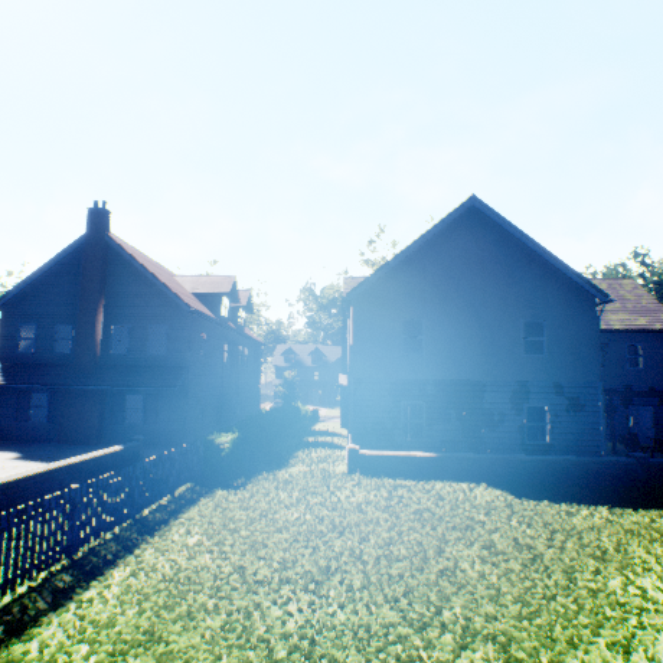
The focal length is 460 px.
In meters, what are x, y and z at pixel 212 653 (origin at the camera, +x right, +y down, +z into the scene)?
(-1.41, 3.81, 5.50)

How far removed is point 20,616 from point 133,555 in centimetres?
250

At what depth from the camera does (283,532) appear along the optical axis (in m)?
10.0

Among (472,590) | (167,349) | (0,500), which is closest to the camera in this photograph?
(472,590)

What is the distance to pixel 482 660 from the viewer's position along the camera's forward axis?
555 cm

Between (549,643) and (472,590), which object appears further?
(472,590)

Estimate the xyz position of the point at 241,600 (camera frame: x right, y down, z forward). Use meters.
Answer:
(-1.33, 3.94, 6.81)

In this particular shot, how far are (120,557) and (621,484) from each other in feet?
52.4

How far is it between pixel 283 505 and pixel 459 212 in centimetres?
1387

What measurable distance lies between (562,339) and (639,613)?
1411 centimetres

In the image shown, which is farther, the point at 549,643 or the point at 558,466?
the point at 558,466

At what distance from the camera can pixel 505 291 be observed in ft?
64.9

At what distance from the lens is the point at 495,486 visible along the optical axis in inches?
598

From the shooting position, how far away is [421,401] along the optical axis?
1936 centimetres

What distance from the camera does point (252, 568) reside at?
8.07 meters

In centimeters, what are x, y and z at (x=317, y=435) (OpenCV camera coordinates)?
(-85, 628, 2784)

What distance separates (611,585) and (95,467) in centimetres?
1417

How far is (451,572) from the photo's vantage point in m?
8.13

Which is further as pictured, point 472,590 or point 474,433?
point 474,433

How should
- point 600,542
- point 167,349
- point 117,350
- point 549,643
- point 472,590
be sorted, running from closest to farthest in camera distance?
point 549,643 → point 472,590 → point 600,542 → point 167,349 → point 117,350

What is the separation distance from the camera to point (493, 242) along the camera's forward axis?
65.8 ft

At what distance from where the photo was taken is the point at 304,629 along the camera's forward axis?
20.0ft

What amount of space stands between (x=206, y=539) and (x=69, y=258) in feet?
67.0
